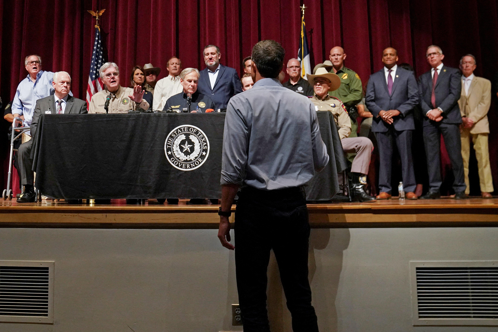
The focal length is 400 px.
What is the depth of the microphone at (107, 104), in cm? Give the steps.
Opposite edges: (110, 94), (105, 113)
Actual size across the line of sight ≈ 15.5 cm
Size in the image = √((110 - 105)² + (113 - 94)²) = 20 px
Depth = focal length · actual size / size in the image = 400 · 15.5 / 20 = 310.0 cm
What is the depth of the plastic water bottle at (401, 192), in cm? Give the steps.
Opposite edges: (401, 181), (402, 202)
Actual size across the line of sight ≈ 22.5 cm
Size in the image = √((402 - 401)² + (202 - 181)²) = 21 px
Depth = focal length · actual size / size in the image = 400 · 22.5 / 21 = 428.6 cm
